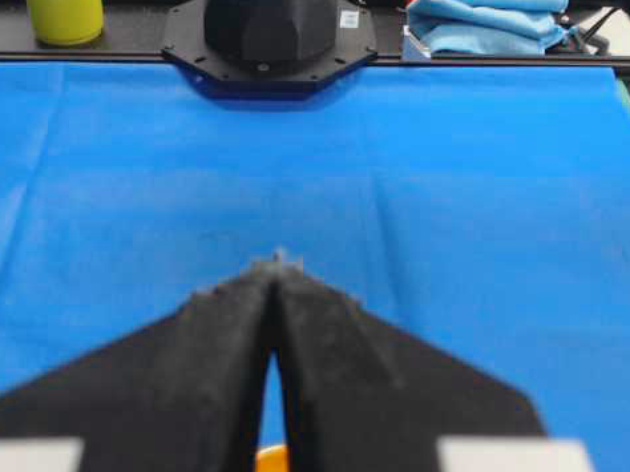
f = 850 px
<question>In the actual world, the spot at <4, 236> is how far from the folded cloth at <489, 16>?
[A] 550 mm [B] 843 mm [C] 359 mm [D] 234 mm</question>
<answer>[A] 550 mm</answer>
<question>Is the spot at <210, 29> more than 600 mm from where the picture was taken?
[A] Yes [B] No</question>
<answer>[A] Yes</answer>
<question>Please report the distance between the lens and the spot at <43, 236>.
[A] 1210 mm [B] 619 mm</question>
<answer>[B] 619 mm</answer>
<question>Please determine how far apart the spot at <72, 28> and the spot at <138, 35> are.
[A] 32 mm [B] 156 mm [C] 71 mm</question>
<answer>[C] 71 mm</answer>
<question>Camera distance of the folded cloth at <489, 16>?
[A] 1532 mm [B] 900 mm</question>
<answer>[B] 900 mm</answer>
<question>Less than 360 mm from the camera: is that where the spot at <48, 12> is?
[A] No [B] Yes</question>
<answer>[A] No</answer>
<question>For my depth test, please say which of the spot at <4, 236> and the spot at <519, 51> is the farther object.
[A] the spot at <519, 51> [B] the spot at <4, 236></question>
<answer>[A] the spot at <519, 51></answer>
